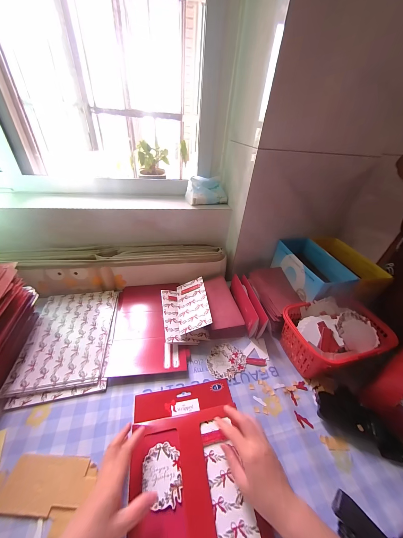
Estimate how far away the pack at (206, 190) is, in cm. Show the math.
Endpoints: (185, 196), (227, 196)
Physical size ≈ 14.2 cm
Size in pixels = 227 − 185 = 42 px
Focal length ≈ 200 px
Depth = focal length × physical size ÷ size in pixels = 200 × 14.2 ÷ 42 = 67.6 cm
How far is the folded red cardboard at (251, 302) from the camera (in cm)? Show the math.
Endpoints: (235, 274), (260, 338)
Physical size ≈ 19.4 cm
Size in pixels = √((260 − 235)² + (338 − 274)²) = 69 px
Depth = focal length × physical size ÷ size in pixels = 200 × 19.4 ÷ 69 = 56.2 cm
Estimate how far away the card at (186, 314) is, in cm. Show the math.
Endpoints: (197, 278), (197, 344)
Physical size ≈ 17.9 cm
Size in pixels = 344 − 278 = 66 px
Depth = focal length × physical size ÷ size in pixels = 200 × 17.9 ÷ 66 = 54.2 cm
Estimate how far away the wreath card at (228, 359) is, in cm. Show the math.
Endpoints: (206, 361), (246, 361)
Physical size ≈ 9.6 cm
Size in pixels = 246 − 206 = 40 px
Depth = focal length × physical size ÷ size in pixels = 200 × 9.6 ÷ 40 = 48.0 cm
